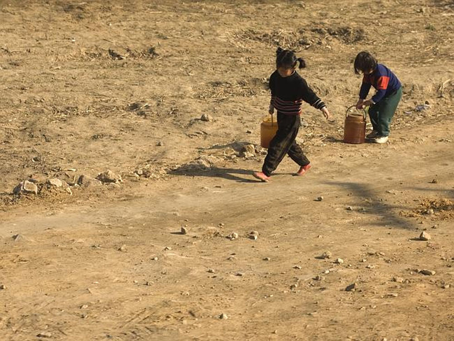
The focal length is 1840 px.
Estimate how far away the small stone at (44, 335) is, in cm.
1314.8
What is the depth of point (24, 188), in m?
19.297
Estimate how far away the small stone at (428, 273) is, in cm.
1515.6
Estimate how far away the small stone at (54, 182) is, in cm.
1967.2
